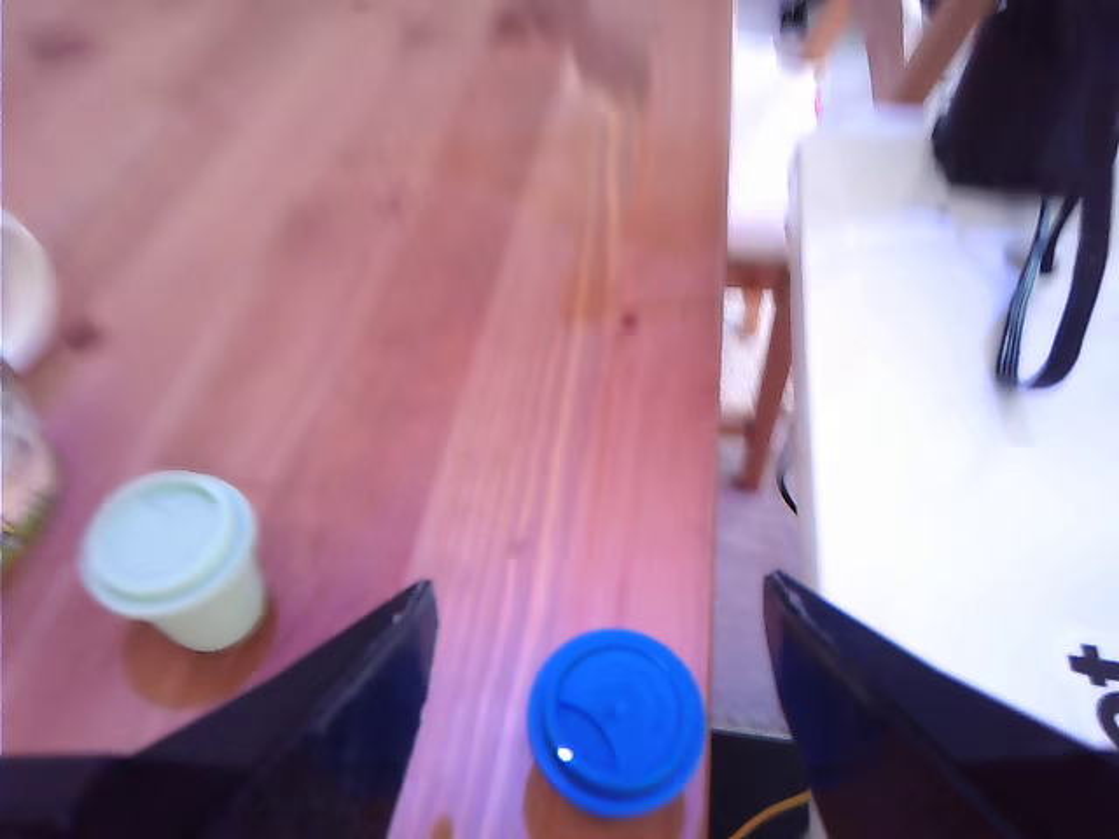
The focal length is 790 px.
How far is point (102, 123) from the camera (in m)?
0.355
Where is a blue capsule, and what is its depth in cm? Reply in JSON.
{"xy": [616, 721], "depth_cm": 15.8}
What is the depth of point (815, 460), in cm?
24.1
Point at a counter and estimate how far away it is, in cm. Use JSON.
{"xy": [437, 263], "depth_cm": 30.5}
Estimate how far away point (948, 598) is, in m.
0.208
